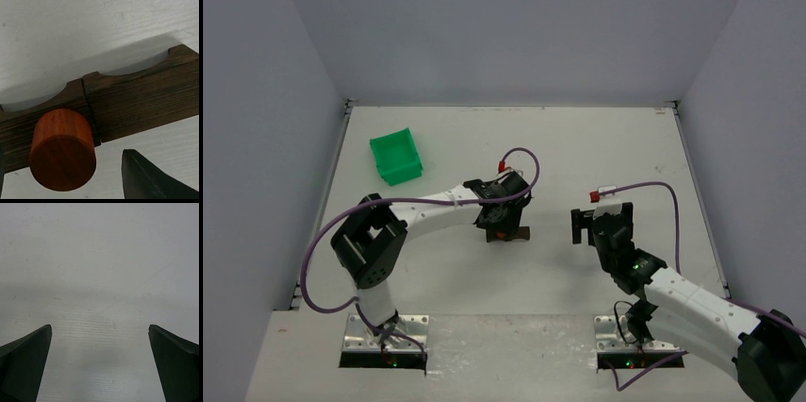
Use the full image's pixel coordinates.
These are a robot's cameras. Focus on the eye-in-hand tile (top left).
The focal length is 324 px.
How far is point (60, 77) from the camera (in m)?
0.19
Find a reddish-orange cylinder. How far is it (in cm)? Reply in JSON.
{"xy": [62, 149], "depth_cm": 14.0}
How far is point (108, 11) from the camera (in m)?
0.18
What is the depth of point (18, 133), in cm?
16.8
